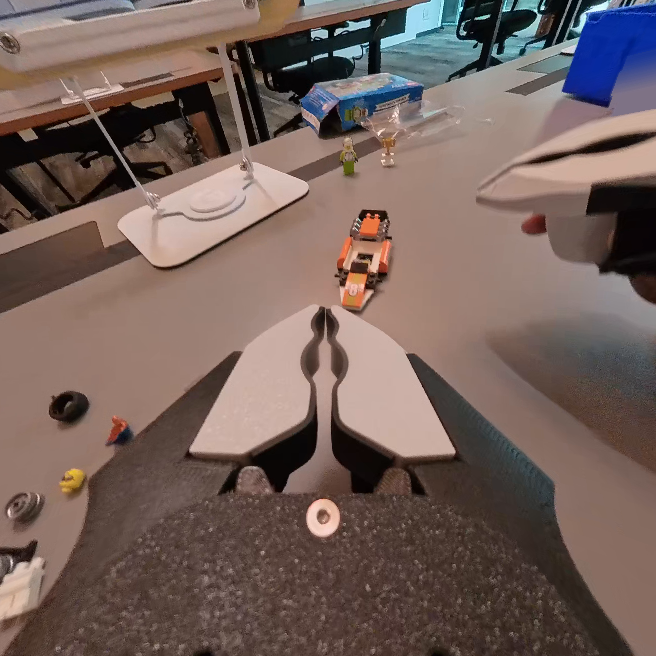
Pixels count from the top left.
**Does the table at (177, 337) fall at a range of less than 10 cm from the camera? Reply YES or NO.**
NO

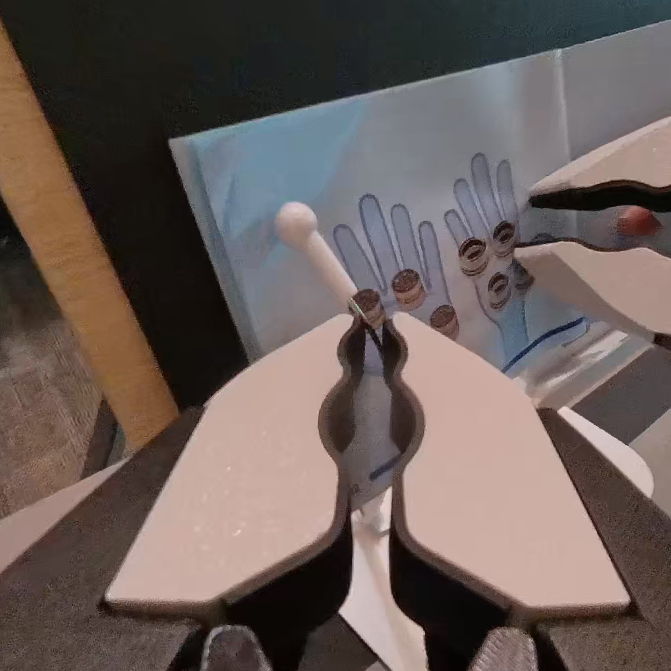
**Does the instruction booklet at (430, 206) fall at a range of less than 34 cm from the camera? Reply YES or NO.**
YES

